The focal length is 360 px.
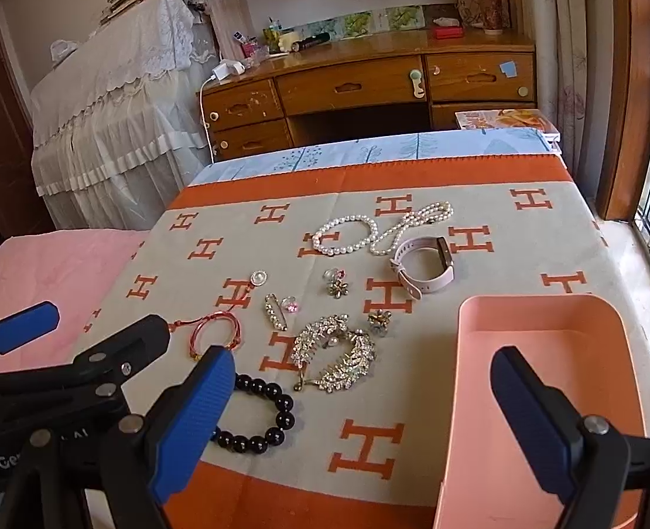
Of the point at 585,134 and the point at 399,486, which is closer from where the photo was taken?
the point at 399,486

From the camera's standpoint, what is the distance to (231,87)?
1.141m

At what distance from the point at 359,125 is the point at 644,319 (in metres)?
1.043

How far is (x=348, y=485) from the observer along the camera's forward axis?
21.9 cm

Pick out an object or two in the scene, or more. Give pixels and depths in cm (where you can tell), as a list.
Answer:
- black bracelet (259, 419)
- pink tray (498, 443): 20.5 cm

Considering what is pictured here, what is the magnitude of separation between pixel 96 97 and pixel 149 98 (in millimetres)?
453

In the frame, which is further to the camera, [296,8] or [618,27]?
[296,8]

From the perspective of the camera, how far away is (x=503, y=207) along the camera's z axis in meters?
0.383

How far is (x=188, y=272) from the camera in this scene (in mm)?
458

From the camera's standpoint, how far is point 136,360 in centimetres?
12.6

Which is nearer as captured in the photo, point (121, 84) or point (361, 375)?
point (361, 375)

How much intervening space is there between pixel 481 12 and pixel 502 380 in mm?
1283

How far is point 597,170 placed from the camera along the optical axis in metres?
0.772

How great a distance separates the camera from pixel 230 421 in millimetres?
282

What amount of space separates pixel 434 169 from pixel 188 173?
3.823 feet

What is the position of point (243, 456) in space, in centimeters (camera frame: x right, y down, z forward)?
(-6.8, 15.4, 25.4)

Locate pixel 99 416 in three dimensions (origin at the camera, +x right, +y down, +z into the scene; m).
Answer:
(-0.070, 0.046, 0.086)

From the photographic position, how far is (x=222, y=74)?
1203 mm
